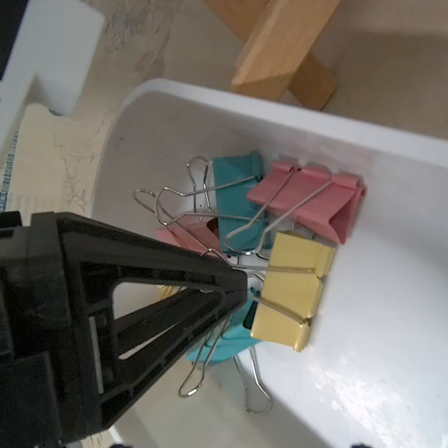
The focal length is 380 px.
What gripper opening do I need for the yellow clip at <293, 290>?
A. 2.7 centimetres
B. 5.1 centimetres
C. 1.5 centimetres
A
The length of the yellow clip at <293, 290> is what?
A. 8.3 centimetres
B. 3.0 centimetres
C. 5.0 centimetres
C
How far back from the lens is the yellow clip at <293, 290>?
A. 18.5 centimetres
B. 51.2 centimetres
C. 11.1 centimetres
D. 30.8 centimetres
A
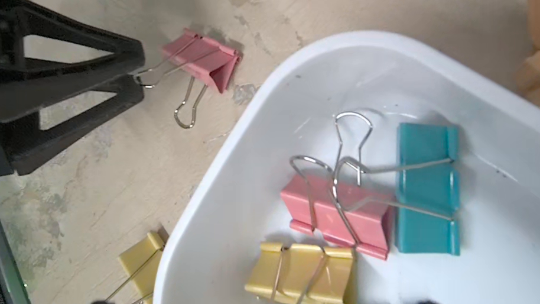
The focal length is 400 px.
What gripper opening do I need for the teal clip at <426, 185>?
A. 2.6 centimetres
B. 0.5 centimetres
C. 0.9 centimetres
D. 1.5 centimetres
A
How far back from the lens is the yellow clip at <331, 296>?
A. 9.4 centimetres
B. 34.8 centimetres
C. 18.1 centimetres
C
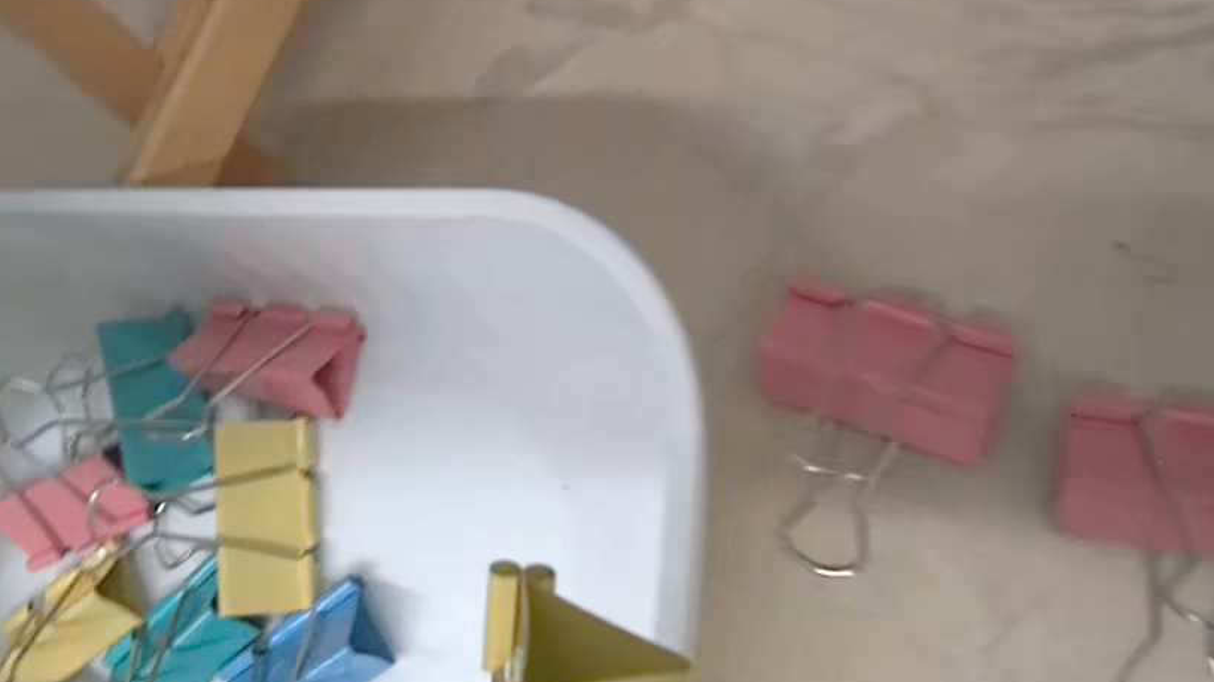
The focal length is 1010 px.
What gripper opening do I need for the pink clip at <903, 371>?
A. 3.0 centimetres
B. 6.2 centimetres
A
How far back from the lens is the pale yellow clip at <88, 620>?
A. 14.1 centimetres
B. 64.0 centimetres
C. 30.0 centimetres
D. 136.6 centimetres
C
